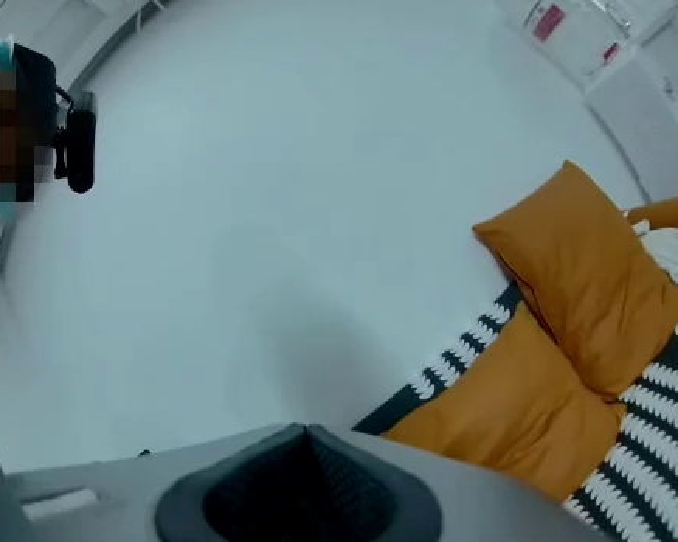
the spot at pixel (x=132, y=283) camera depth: 662 millimeters.
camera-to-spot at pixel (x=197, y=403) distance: 626 millimeters.
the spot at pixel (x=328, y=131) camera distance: 674 millimeters.
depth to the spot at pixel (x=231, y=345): 637 millimeters.
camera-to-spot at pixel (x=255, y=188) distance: 668 millimeters.
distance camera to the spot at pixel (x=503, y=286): 618 millimeters.
